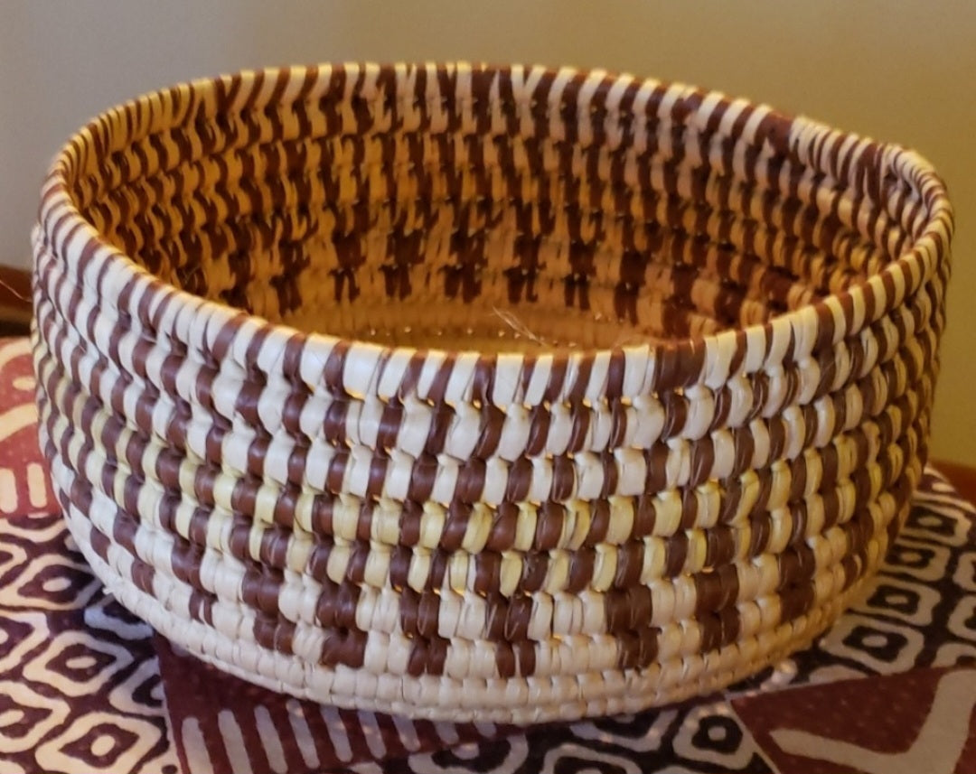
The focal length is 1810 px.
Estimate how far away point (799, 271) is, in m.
0.617
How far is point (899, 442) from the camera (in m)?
0.481
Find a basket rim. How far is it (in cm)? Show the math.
Position in the image: (319, 348)
Edges: (32, 238), (941, 259)
Size in the image = sqrt((941 - 32)^2 + (259 - 238)^2) = 909 px
Physical size ≈ 22.2 cm
Depth = focal length * physical size / size in the image = 1810 * 22.2 / 909 = 44.2 cm
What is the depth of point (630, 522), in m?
0.428
